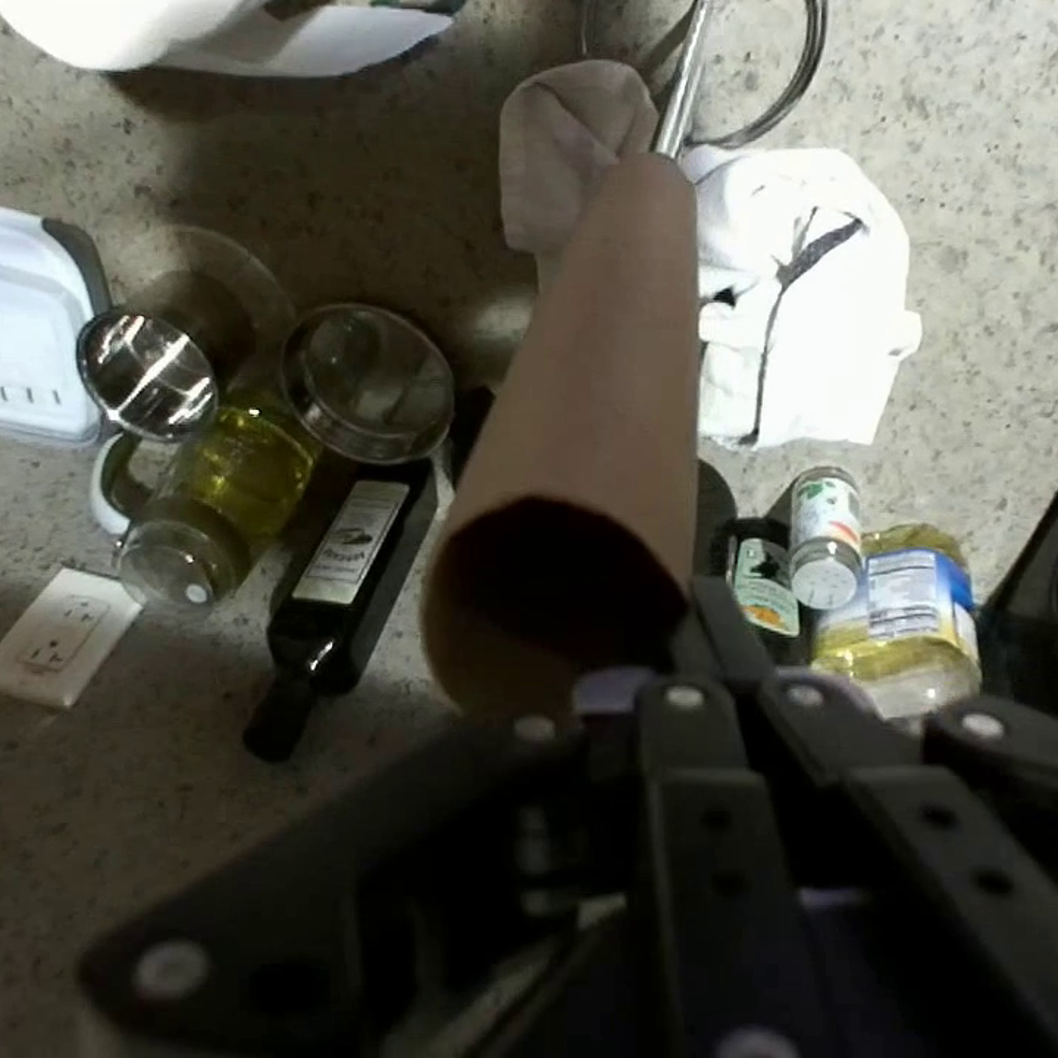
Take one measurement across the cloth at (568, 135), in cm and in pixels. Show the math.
True size ≈ 11.5 cm
Edges: (503, 224), (621, 64)
Size in the image = √((621 - 503)² + (224 - 64)²) = 199 px
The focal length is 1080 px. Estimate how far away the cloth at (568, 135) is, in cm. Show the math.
Distance from the camera = focal length × true size / size in the image = 1080 × 11.5 / 199 = 62.4 cm
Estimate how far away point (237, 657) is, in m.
0.720
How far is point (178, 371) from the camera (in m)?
0.742
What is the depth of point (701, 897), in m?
0.087
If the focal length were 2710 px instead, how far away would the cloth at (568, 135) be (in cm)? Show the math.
Distance from the camera = focal length × true size / size in the image = 2710 × 11.5 / 199 = 156.6 cm
